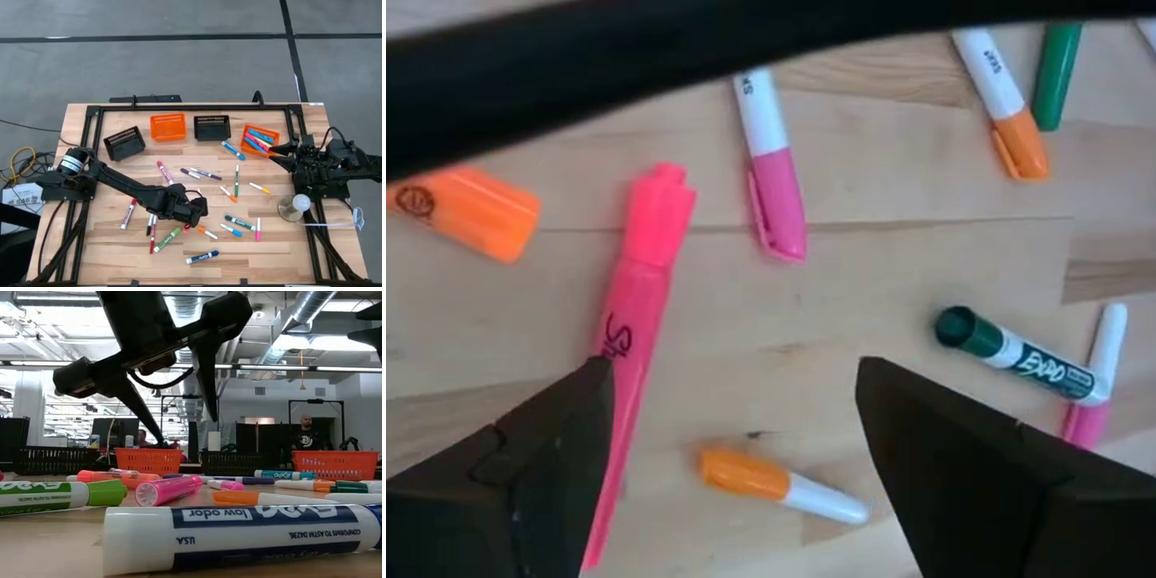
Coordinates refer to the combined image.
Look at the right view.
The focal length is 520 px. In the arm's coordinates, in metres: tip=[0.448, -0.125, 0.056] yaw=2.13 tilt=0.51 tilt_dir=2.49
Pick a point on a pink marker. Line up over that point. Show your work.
Pink marker: at (630, 336)
Spot straight below the gripper: (655, 336)
Gap right in the image ≈ -0.007 m
Gap up in the image ≈ 0.000 m
Image right, in the arm's axes = (cos(yaw), sin(yaw)) = (cos(2.13), sin(2.13)) = (-0.531, 0.848)
Image up, in the arm's axes = (-sin(yaw), cos(yaw)) = (-0.848, -0.531)
Move = gap right × image right + gap up × image up = -0.007 × (-0.531, 0.848) + 0.000 × (-0.848, -0.531) = (0.004, -0.006) m
New position = tip + move = (0.448, -0.125) + (0.004, -0.006) = (0.452, -0.131) m
Length of the move = √(0.004² + (-0.006)²) = 0.007 m
Already lined up (within 0.02 m)? 0.007 < 0.02, so yes
